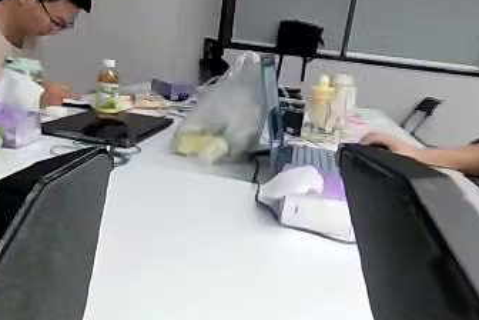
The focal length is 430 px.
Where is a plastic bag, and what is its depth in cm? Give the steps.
Pixel: (227, 119)
Opposite edges: (202, 159), (261, 70)
Size in the image = √((261 − 202)² + (159 − 70)²) = 107 px
Physical size ≈ 21.6 cm
Depth = focal length × physical size ÷ size in the image = 430 × 21.6 ÷ 107 = 86.8 cm
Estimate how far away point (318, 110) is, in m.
1.199
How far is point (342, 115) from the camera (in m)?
1.206
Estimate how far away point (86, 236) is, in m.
0.091
